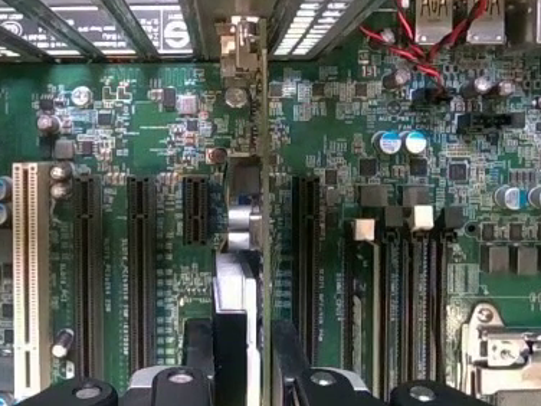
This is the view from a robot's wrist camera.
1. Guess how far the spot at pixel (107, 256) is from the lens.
About 0.210 meters.
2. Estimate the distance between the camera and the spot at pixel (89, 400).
About 0.104 meters.
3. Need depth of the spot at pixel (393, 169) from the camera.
About 0.217 meters.
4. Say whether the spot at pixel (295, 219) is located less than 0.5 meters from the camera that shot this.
Yes.
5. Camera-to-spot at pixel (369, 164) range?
About 0.215 meters.
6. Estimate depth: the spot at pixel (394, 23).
About 0.204 meters.
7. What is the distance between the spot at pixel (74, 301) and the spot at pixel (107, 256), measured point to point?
About 0.021 meters.
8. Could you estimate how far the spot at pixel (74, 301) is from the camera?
About 0.208 meters.
